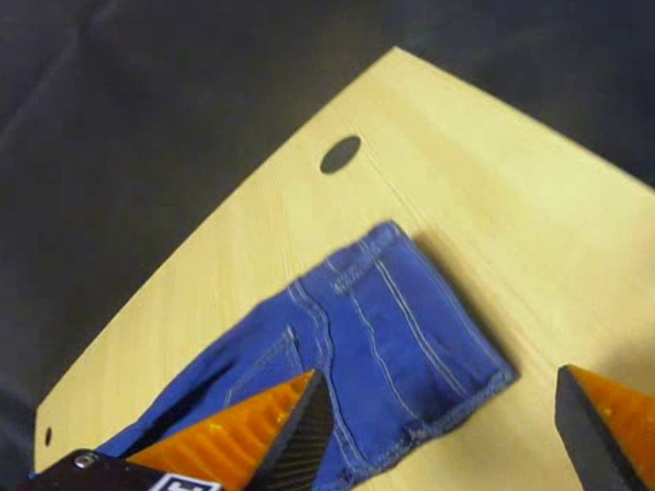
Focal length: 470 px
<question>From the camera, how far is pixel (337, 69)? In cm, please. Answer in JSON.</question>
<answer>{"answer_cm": 48.9}</answer>
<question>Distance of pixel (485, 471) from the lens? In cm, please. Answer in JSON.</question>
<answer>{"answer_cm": 16.7}</answer>
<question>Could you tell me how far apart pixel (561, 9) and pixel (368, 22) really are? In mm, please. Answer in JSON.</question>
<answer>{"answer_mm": 221}</answer>
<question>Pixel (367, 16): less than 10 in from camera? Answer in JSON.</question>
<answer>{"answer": false}</answer>
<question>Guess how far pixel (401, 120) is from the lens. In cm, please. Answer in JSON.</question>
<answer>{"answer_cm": 35.7}</answer>
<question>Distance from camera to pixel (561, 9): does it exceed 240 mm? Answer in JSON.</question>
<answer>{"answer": true}</answer>
